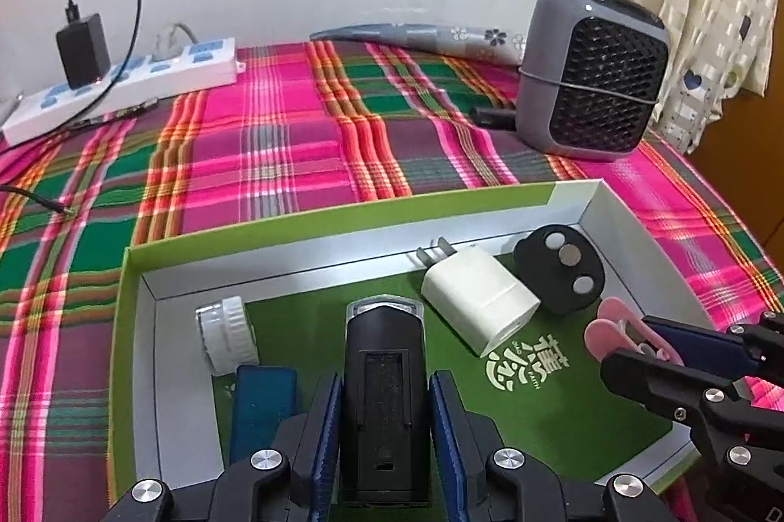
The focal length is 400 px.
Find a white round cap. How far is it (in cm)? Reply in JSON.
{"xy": [225, 332], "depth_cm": 12.7}
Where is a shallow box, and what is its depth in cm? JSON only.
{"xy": [319, 222], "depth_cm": 15.8}
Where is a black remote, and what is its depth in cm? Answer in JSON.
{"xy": [561, 268], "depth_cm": 17.0}
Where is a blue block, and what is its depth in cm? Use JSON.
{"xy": [261, 410], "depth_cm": 12.1}
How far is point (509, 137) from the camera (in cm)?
26.7
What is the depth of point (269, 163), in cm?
22.9
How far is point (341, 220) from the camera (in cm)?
16.1
